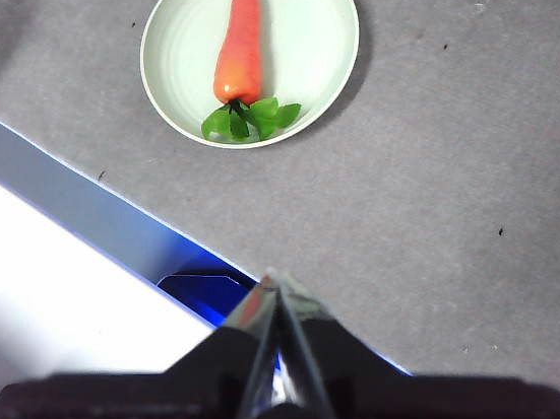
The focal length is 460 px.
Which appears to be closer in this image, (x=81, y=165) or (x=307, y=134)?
(x=307, y=134)

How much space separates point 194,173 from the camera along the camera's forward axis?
408 millimetres

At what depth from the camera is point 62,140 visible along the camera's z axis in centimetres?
43.7

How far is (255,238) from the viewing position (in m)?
0.385

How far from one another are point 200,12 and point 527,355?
40.5 centimetres

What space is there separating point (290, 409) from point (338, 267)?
11.99 inches

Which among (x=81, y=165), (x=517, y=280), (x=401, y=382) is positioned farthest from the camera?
(x=81, y=165)

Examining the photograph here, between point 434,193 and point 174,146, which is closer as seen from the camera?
point 434,193

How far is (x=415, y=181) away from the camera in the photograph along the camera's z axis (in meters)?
0.371

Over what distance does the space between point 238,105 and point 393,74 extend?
137 mm

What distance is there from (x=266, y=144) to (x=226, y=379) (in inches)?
13.71

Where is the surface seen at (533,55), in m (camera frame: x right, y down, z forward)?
(0.208, -0.127, 0.375)

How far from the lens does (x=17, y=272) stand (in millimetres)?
412

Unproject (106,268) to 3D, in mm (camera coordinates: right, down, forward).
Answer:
(-151, 51, 400)

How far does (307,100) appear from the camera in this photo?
399 mm

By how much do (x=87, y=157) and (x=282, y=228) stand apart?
197mm

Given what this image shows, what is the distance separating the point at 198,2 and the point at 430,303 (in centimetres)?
34.7

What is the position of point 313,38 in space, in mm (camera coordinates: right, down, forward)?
(31, -157, 415)

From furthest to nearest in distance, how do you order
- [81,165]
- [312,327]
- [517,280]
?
[81,165] → [517,280] → [312,327]

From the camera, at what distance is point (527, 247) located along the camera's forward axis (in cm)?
34.6

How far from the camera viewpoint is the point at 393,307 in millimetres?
354

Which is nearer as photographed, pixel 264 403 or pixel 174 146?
pixel 264 403

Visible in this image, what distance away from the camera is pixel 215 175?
15.93 inches
